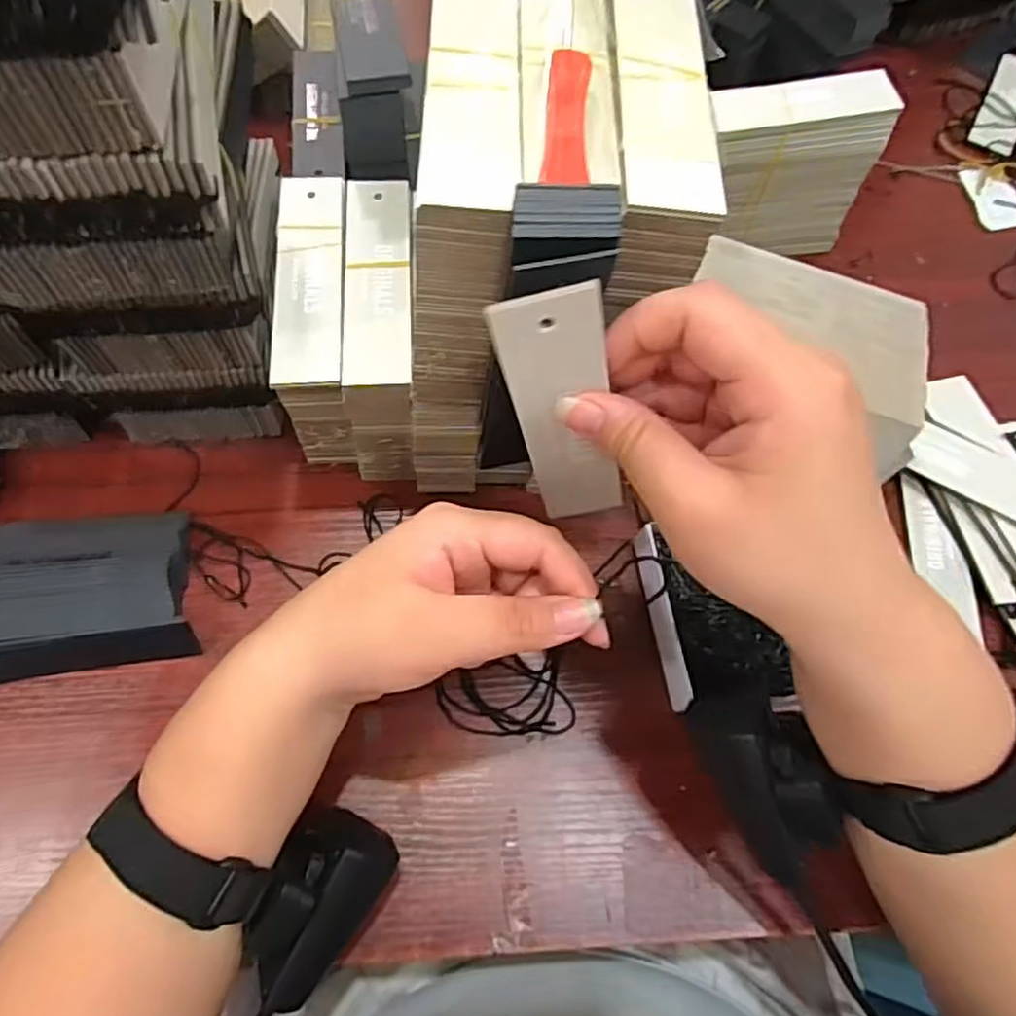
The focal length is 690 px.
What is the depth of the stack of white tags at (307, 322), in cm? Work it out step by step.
Endpoints: (303, 178), (314, 466)
True span ~ 16.0 cm
Span in the image = sqrt((314 - 303)**2 + (466 - 178)**2) = 288 px
Depth = focal length * true span / span in the image = 690 * 16.0 / 288 = 38.3 cm
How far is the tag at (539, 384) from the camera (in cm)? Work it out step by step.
Endpoints: (542, 292), (594, 513)
True span ~ 8.0 cm
Span in the image = sqrt((594 - 542)**2 + (513 - 292)**2) = 227 px
Depth = focal length * true span / span in the image = 690 * 8.0 / 227 = 24.3 cm
